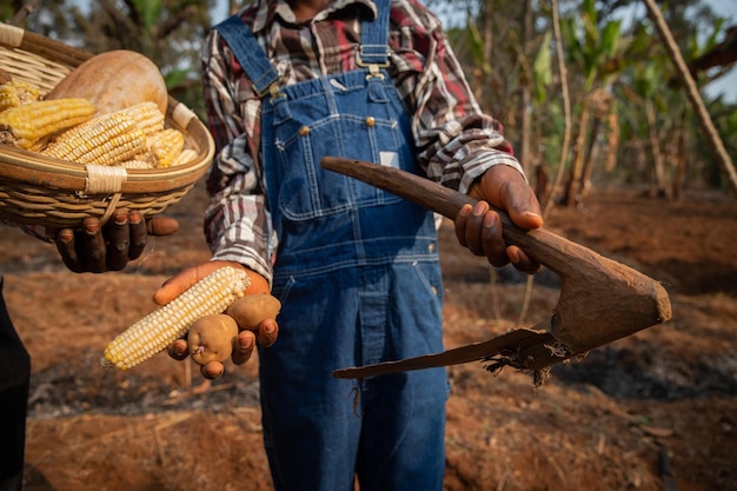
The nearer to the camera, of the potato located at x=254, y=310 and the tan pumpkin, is the potato.
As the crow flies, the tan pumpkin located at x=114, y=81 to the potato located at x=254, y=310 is 48.3 cm.
